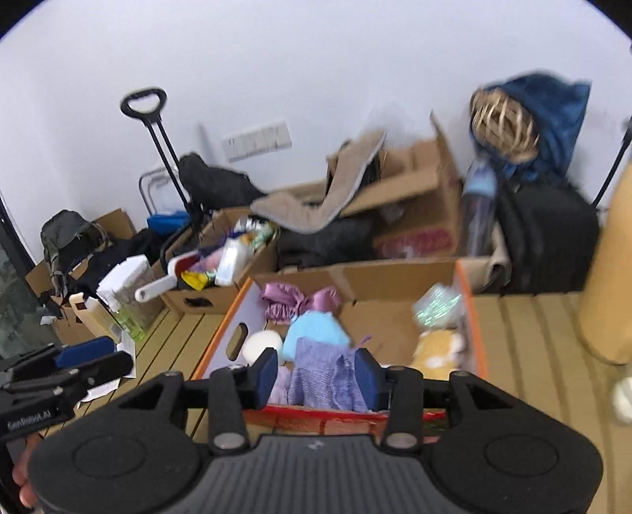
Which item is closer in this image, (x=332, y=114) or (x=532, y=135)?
(x=532, y=135)

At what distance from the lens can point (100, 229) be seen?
123.1 cm

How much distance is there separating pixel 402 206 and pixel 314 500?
0.574 metres

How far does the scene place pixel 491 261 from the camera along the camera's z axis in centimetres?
42.4

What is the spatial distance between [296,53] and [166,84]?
1.686ft

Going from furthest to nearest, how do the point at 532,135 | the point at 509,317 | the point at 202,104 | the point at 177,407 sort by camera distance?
the point at 202,104
the point at 532,135
the point at 509,317
the point at 177,407

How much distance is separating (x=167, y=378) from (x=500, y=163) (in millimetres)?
808

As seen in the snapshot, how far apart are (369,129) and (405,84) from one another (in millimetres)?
187

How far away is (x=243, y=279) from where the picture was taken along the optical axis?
490 millimetres

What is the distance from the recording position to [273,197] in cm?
65.3

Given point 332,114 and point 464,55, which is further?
point 332,114

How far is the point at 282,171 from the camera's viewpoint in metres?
0.968

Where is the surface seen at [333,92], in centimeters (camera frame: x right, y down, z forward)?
(4.7, -58.4, 75.0)

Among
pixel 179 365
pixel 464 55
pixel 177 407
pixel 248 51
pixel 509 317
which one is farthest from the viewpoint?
pixel 248 51

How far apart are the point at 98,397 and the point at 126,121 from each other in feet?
3.661

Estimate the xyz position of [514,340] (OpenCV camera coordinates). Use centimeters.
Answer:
(26.6, 7.3, 32.7)

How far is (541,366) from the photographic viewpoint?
283 millimetres

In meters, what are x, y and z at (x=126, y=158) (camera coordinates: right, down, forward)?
(-0.869, -0.581, 1.038)

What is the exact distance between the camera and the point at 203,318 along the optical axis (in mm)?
546

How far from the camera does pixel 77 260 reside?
115.3 cm

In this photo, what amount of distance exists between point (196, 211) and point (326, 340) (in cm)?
68.3

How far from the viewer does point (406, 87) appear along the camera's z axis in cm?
68.3
